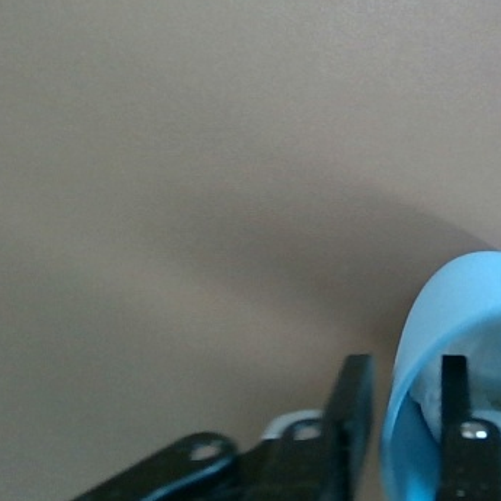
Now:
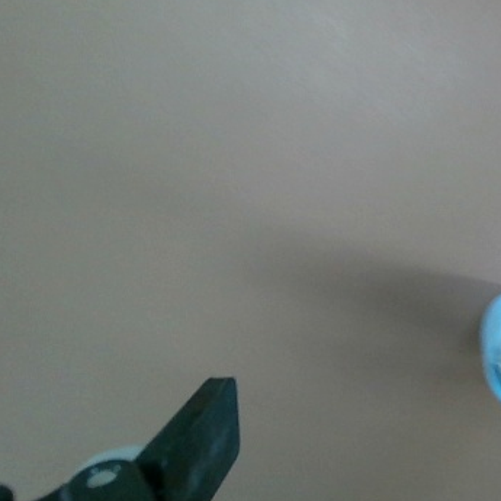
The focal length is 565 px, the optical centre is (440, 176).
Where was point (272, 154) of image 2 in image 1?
out of view
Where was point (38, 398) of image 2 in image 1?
out of view
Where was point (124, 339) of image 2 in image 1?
out of view
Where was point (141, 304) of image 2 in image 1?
out of view
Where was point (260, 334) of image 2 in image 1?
out of view
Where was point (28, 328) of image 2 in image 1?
out of view
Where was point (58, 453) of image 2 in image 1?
out of view
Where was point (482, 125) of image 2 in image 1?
out of view
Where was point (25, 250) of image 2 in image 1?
out of view
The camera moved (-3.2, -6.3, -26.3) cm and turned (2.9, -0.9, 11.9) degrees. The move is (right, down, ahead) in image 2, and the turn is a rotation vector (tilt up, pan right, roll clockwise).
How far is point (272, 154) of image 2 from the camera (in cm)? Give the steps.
Same point in image 1: out of view, so can't triangulate
Depth by eye ≈ 48.5 cm
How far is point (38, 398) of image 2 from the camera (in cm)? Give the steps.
Same point in image 1: out of view, so can't triangulate
Depth by eye ≈ 48.3 cm
